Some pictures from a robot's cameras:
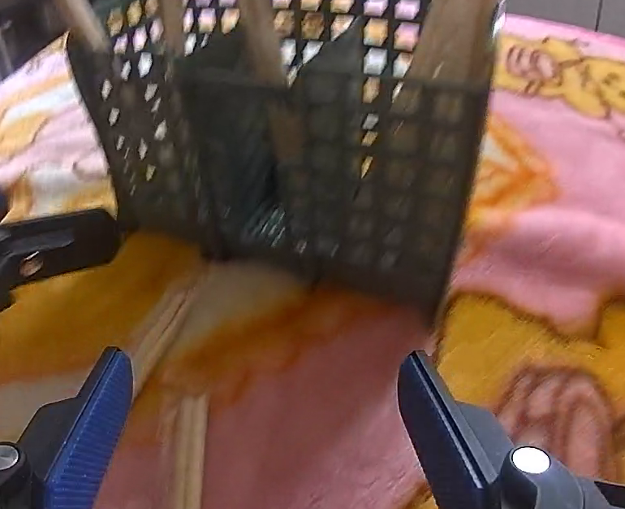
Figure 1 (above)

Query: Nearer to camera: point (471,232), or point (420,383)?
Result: point (420,383)
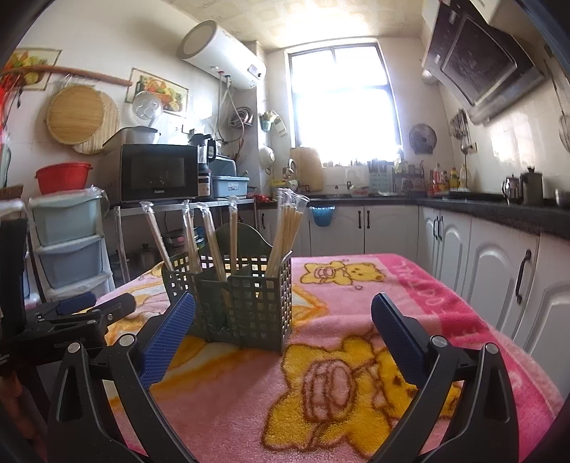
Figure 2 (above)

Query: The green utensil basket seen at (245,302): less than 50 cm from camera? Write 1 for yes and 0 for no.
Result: 1
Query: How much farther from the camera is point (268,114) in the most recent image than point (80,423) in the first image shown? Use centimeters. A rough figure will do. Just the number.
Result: 192
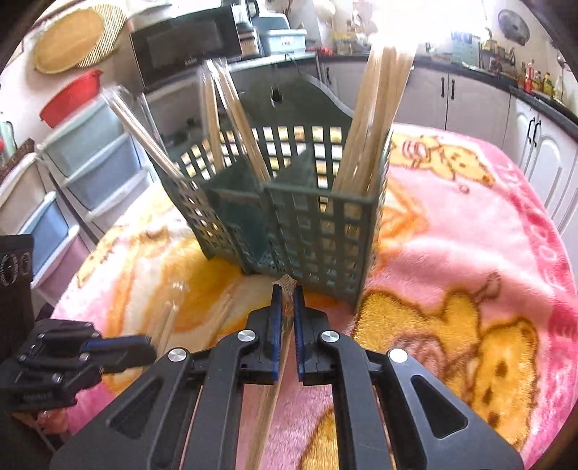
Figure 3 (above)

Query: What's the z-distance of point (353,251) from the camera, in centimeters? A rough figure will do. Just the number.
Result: 13
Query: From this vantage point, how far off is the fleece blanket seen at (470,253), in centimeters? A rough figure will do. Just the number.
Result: 16
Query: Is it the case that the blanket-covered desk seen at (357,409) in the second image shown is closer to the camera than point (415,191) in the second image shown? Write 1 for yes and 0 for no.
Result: 1
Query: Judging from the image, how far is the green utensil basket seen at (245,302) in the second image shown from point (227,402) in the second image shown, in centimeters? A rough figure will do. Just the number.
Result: 12
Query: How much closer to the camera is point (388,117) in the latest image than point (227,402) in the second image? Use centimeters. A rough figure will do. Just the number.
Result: 5
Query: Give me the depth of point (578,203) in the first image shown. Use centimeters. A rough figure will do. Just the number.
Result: 26
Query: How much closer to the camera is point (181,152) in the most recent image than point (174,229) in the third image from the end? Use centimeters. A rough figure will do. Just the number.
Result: 7
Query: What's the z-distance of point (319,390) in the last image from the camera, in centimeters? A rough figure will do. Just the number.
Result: 13
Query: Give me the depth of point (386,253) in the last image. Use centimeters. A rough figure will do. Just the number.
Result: 20
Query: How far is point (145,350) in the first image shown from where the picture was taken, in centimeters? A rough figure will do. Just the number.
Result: 20
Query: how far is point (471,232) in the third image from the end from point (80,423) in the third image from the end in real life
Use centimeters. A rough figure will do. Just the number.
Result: 21
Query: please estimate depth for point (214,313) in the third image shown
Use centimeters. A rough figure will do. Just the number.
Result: 19
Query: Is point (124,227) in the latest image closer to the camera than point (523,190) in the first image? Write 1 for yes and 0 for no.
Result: 0
